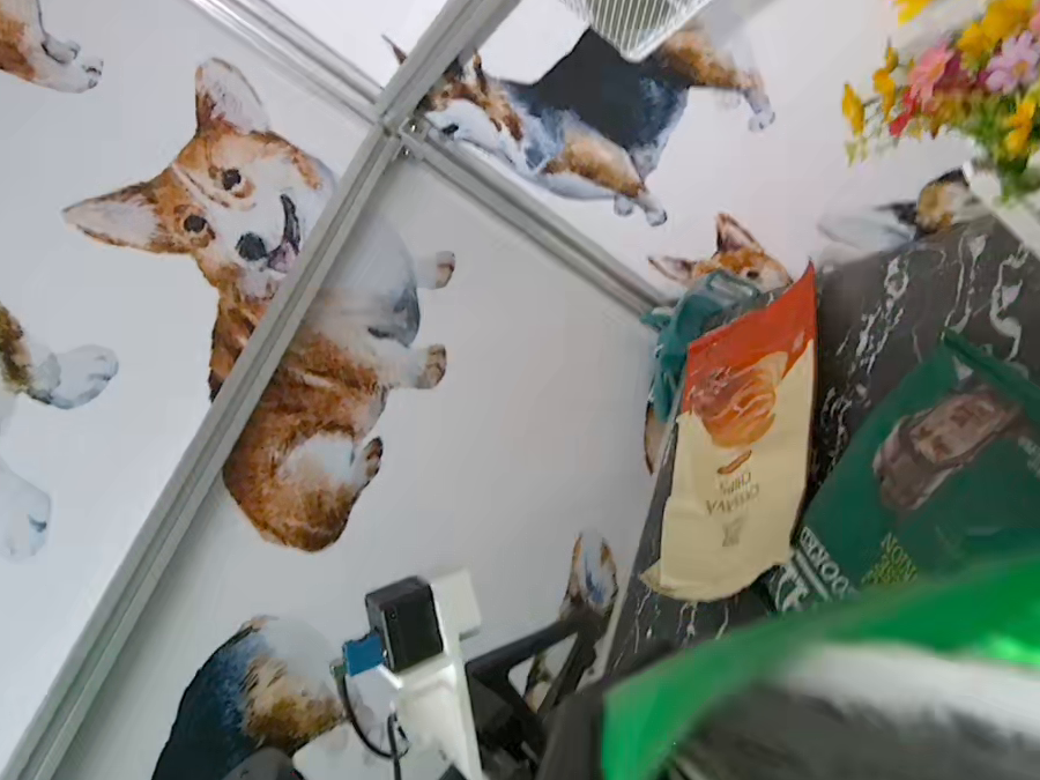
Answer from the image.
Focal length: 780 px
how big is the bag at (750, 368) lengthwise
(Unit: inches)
I make the bag at (750, 368) about 11.4 inches.
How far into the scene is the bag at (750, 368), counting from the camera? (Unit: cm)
The camera is 79.3 centimeters from the bag at (750, 368).
